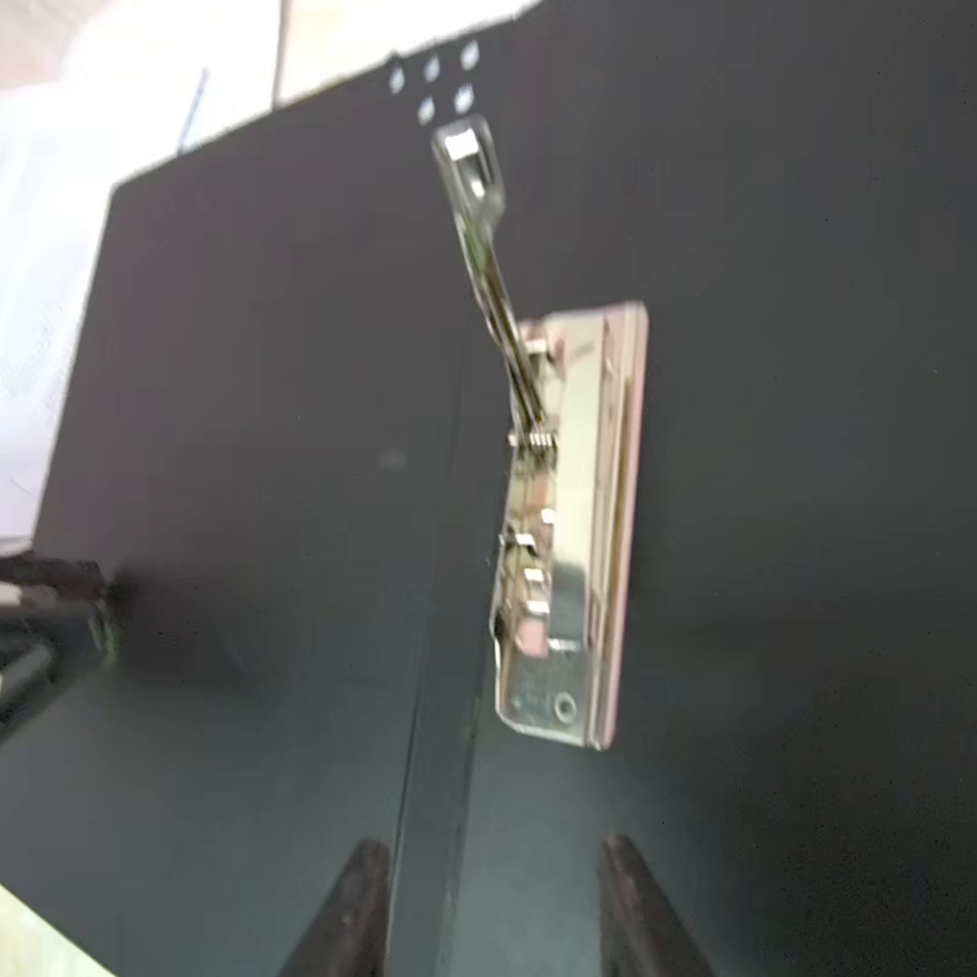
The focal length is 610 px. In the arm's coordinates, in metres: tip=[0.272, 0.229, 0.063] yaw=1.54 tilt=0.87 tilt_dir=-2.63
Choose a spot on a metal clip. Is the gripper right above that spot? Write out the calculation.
Metal clip: at (574, 359)
Where the gripper would land: (592, 818)
Error right in the picture ≈ 0.002 m
Error up in the picture ≈ 0.101 m
Picture right, in the arm's axes = (cos(yaw), sin(yaw)) = (cos(1.54), sin(1.54)) = (0.031, 1.000)
Picture up, in the arm's axes = (-sin(yaw), cos(yaw)) = (-1.000, 0.031)
Move = error right × picture right + error up × picture up = 0.002 × (0.031, 1.000) + 0.101 × (-1.000, 0.031) = (-0.101, 0.005) m
Target = tip + move = (0.272, 0.229) + (-0.101, 0.005) = (0.171, 0.234) m
Distance to move = √((-0.101)² + 0.005²) = 0.101 m
Lined up (within 0.02 m)? 0.101 ≥ 0.02, so no
